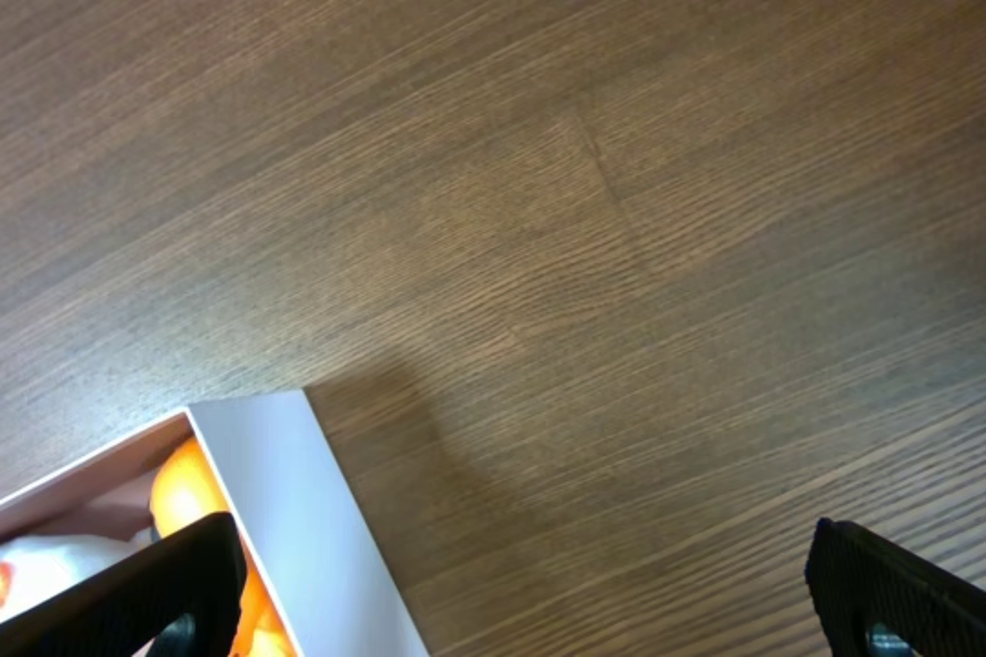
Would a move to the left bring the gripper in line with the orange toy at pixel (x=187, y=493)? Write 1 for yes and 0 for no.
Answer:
1
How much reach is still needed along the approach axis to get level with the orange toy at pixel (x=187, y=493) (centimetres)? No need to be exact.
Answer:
~13 cm
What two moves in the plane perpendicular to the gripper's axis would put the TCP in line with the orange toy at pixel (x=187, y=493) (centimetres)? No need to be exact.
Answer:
left 15 cm, down 10 cm
